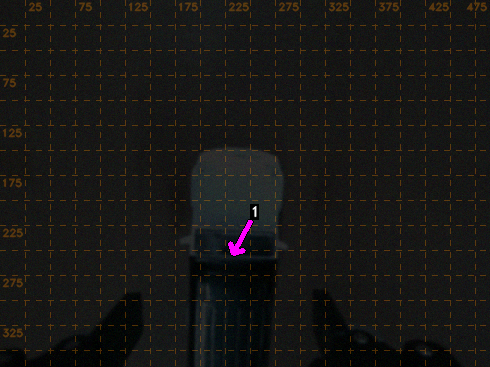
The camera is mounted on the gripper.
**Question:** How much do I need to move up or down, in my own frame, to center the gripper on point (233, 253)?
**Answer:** 3.2 cm up

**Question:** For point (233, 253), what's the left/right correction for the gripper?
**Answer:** 0.4 cm right

